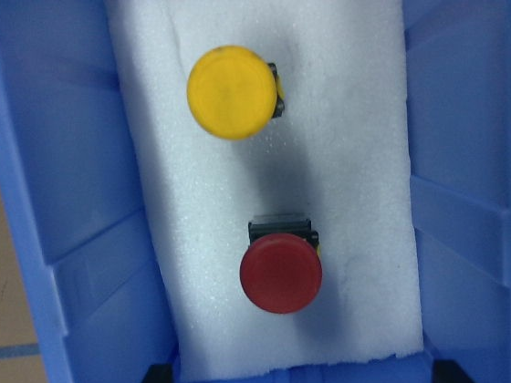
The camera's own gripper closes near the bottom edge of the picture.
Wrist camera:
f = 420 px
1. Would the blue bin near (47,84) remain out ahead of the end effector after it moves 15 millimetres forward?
yep
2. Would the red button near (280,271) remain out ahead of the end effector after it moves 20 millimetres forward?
yep
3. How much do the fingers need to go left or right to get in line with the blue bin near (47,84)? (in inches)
left: 4.2 inches
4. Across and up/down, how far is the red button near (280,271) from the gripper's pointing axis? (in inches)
left: 0.2 inches; up: 1.2 inches
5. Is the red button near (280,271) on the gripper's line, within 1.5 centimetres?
nope
